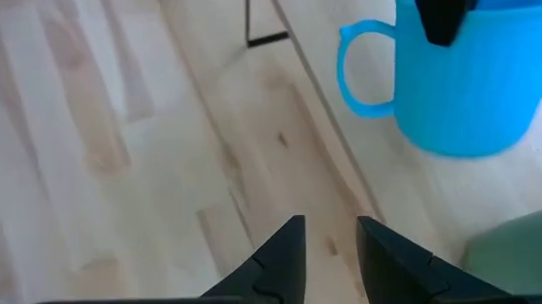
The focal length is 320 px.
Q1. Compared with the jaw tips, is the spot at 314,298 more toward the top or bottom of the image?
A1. The spot at 314,298 is closer to the bottom edge than the jaw tips.

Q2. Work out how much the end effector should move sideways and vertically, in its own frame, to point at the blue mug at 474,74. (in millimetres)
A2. Go 70 mm right and 47 mm up.

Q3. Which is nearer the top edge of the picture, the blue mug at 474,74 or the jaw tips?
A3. The blue mug at 474,74 is nearer the top of the picture than the jaw tips.

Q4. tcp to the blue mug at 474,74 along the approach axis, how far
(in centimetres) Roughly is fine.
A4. 7 cm in the pointing direction.

